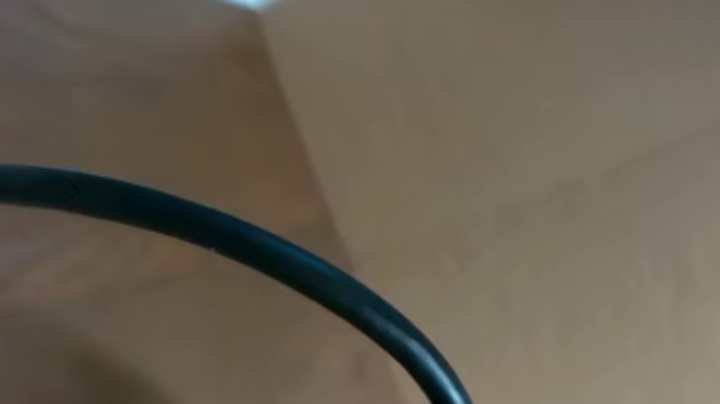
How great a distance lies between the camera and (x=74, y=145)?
661 millimetres

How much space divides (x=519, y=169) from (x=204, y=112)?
0.41 meters

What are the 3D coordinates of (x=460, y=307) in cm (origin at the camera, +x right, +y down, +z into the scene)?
(14.6, 15.1, 93.4)

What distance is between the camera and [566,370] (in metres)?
0.88

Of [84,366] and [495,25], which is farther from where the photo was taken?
[495,25]

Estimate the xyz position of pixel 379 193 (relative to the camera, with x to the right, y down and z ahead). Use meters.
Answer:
(0.032, -0.011, 0.969)

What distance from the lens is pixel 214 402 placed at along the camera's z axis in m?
0.69

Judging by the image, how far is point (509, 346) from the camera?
910mm

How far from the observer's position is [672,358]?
81.4 centimetres

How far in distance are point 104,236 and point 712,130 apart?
0.68 meters

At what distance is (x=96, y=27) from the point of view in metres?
0.74

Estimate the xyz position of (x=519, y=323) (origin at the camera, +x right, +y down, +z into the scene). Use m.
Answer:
(0.224, 0.171, 0.900)

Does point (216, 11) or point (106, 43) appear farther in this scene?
point (216, 11)

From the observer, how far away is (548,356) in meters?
0.89

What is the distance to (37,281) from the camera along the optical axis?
22.96 inches

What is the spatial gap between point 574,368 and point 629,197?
0.25 meters

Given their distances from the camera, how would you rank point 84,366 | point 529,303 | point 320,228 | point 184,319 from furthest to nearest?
point 320,228
point 529,303
point 184,319
point 84,366

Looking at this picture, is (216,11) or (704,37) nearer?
(704,37)

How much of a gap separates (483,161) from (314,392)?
0.37 m

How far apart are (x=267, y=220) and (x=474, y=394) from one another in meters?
0.39

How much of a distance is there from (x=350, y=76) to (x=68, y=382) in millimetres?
557

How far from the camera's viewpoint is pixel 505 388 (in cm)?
91.9

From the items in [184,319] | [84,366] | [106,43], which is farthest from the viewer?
[106,43]
